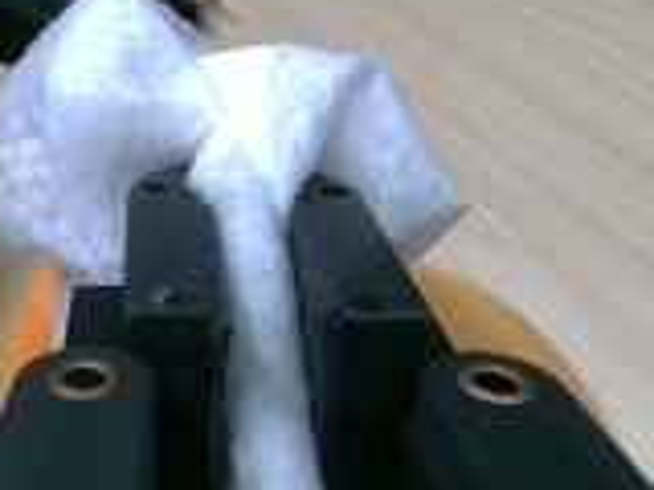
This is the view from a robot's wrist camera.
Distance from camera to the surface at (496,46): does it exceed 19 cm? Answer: Yep
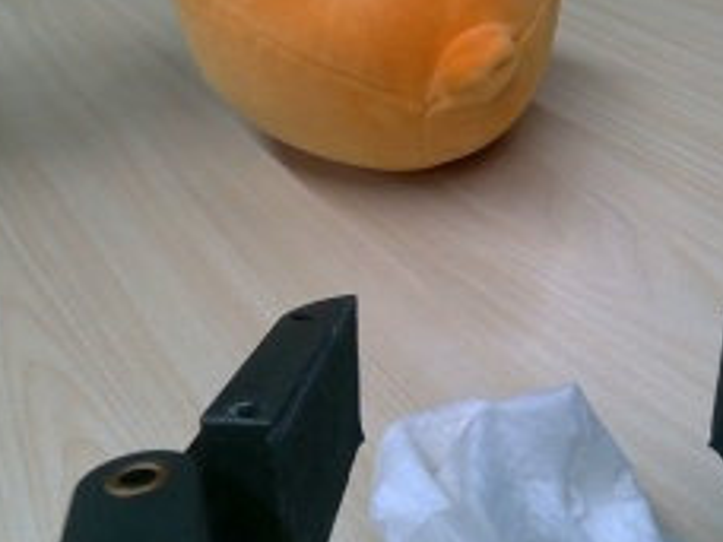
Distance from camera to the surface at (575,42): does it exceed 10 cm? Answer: Yep
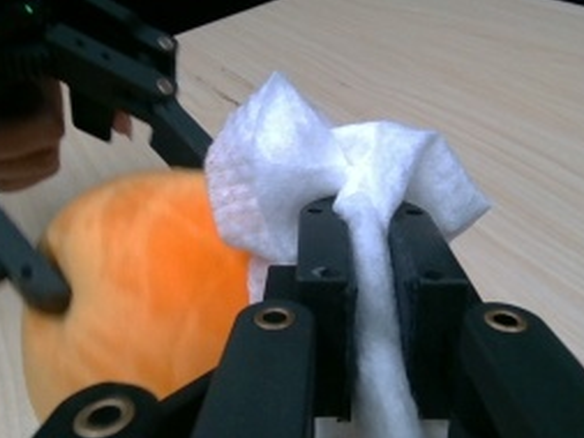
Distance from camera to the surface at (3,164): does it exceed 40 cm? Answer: Nope
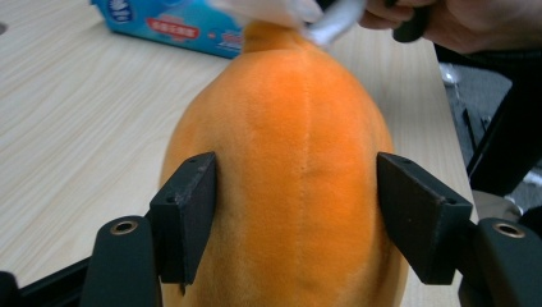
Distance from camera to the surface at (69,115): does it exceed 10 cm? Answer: Yep
